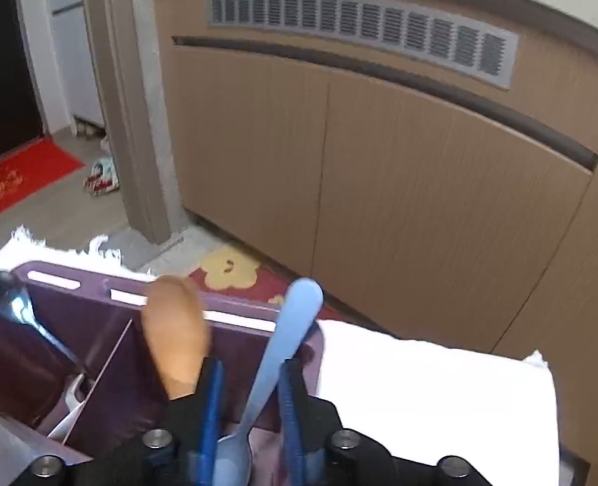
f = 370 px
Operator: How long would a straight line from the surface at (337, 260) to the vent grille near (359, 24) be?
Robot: about 19.3 inches
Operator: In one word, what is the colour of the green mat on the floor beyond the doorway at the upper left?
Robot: Red
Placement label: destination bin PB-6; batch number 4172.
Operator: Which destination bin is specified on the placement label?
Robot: Bin PB-6
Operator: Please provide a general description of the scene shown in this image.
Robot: A dark gripper is positioned over a purple compartmented holder containing several utensils, which rests on a white cloth. Behind it are wood-toned cabinet panels with a slatted grille above them. A patterned mat lies on the floor below, and a doorway with a red mat beyond it is visible at the left.
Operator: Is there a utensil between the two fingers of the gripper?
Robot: Yes, there is.
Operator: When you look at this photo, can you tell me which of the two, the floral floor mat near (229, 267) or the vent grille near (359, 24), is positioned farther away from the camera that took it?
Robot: the floral floor mat
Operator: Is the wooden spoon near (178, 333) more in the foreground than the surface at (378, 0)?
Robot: yes
